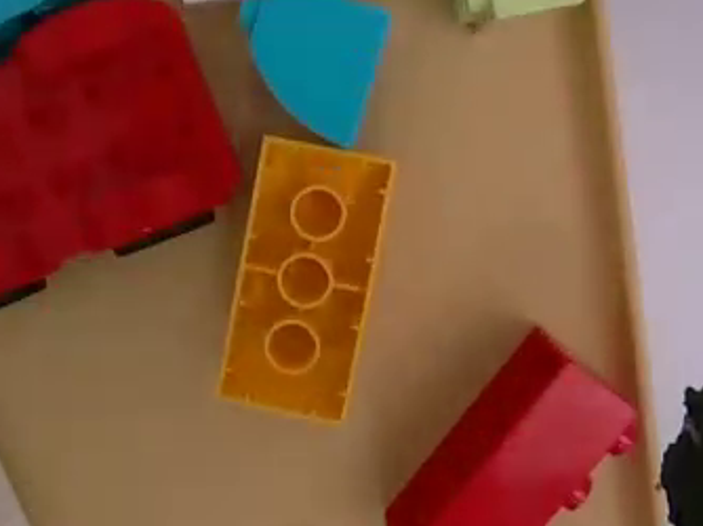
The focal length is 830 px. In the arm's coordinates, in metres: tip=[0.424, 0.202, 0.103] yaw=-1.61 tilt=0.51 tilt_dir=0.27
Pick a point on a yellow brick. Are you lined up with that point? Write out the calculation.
Yellow brick: pixel (306, 278)
Where the gripper would land: (336, 312)
Gap right in the picture ≈ -0.007 m
Gap up in the picture ≈ 0.009 m
Picture right, in the arm's axes = (cos(yaw), sin(yaw)) = (cos(-1.61), sin(-1.61)) = (-0.039, -0.999)
Picture up, in the arm's axes = (-sin(yaw), cos(yaw)) = (0.999, -0.039)
Move = gap right * picture right + gap up * picture up = -0.007 * (-0.039, -0.999) + 0.009 * (0.999, -0.039) = (0.009, 0.007) m
New position = tip + move = (0.424, 0.202) + (0.009, 0.007) = (0.433, 0.209) m
Distance to move = sqrt(0.009^2 + 0.007^2) = 0.011 m
Lined up (within 0.02 m)? 0.011 < 0.02, so yes
